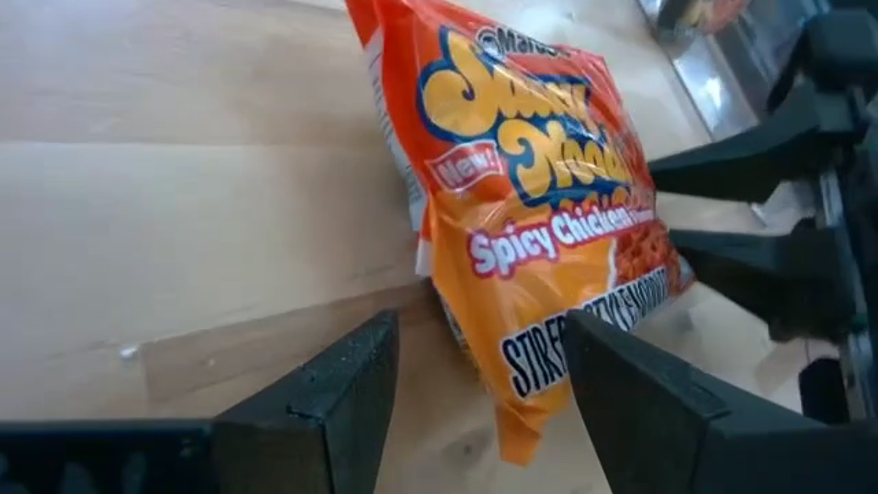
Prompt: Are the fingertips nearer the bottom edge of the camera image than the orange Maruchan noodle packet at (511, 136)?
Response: yes

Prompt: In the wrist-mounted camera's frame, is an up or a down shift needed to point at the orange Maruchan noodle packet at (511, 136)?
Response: up

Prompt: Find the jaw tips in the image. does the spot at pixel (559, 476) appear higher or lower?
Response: lower

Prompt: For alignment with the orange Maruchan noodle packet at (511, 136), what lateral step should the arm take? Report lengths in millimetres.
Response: 8 mm right

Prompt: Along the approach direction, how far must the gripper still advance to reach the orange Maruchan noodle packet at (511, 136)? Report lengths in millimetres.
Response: 28 mm

